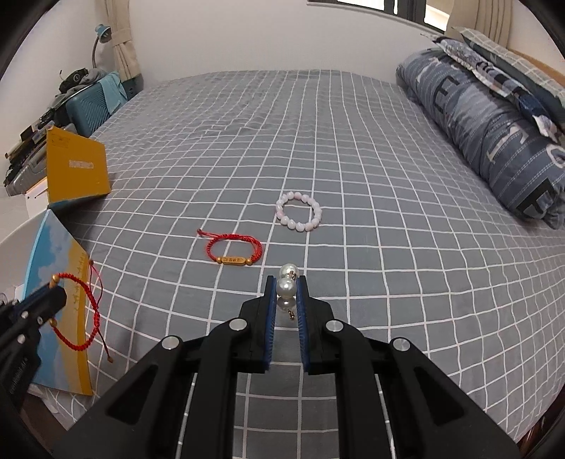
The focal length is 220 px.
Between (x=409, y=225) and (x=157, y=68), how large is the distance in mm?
1398

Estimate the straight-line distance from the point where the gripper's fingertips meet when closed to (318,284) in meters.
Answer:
0.12

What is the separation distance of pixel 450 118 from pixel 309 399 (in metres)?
0.80

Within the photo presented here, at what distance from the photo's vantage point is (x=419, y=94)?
0.65m

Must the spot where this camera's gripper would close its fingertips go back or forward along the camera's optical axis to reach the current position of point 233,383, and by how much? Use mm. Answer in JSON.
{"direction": "back", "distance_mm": 78}

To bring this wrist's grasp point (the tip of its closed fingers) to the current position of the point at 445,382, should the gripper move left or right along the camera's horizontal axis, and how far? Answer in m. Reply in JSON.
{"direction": "right", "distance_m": 0.046}

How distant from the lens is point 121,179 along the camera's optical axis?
39.2cm

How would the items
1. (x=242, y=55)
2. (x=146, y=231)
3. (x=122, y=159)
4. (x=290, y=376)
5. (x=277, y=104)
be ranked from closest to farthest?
(x=290, y=376) < (x=146, y=231) < (x=122, y=159) < (x=277, y=104) < (x=242, y=55)

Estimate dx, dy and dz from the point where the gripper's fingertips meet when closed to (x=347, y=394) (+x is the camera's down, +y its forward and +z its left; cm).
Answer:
(0.6, -8.6, -1.4)

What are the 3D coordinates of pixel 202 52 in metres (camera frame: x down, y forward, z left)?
(-0.912, 0.768, 0.441)

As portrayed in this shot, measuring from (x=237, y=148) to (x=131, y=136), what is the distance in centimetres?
46.1

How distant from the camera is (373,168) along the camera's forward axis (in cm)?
41.6

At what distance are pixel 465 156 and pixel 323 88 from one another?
59.1cm

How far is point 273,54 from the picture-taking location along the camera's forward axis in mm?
797

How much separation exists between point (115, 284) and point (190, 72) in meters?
1.15

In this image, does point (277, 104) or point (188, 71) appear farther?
point (188, 71)

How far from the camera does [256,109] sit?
2.062 ft

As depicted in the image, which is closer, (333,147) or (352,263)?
(352,263)

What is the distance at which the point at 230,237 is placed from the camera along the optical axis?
28.0cm

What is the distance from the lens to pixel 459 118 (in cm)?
44.9

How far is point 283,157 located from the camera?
43.3 cm

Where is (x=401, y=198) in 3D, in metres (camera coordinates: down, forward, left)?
(-0.057, 0.350, -0.200)

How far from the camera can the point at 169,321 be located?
0.20 metres

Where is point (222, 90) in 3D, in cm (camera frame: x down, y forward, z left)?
(-57.8, 73.9, 27.5)

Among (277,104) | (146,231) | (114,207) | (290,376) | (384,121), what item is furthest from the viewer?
(277,104)

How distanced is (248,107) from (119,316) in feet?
2.26

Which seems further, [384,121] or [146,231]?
[384,121]
